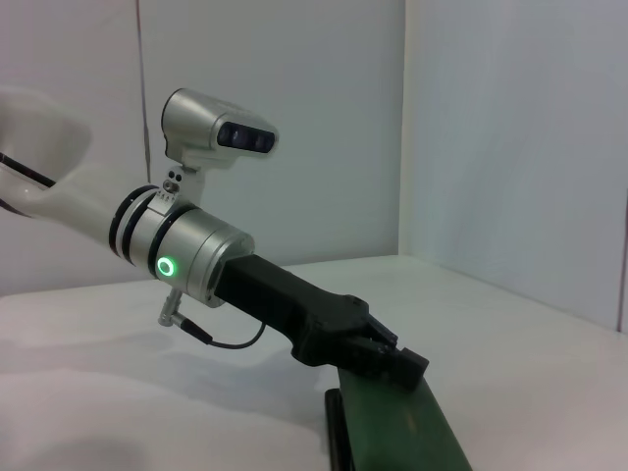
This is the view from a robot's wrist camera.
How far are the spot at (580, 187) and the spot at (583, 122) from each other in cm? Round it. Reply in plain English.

The straight-line distance between the spot at (580, 187) and the spot at (583, 122) is 7 centimeters.

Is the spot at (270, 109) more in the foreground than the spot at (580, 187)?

no

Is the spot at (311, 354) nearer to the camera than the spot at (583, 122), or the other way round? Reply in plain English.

Weighing the spot at (583, 122) against the spot at (311, 354) for camera distance, the nearer is the spot at (311, 354).

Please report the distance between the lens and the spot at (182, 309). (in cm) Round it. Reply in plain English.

The distance from the camera to the spot at (182, 309) is 72 centimeters.

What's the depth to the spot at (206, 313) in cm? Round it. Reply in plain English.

The depth of the spot at (206, 313) is 70 centimeters.

